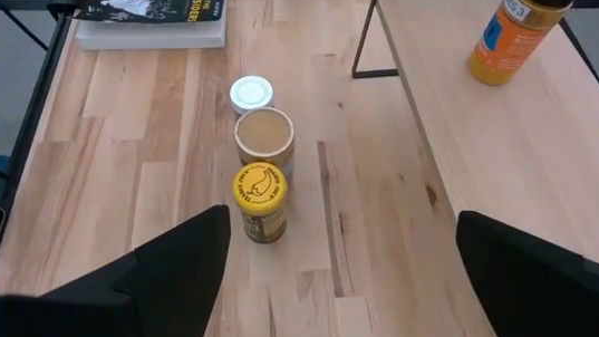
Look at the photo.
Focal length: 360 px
Can you tell if point x=461, y=138 is closer to the camera than point x=177, y=301?

no

Can you tell how far point x=267, y=44 is from the camera?

~22.0 inches

Does the camera see point x=331, y=45 at a greater distance than point x=67, y=291?

yes

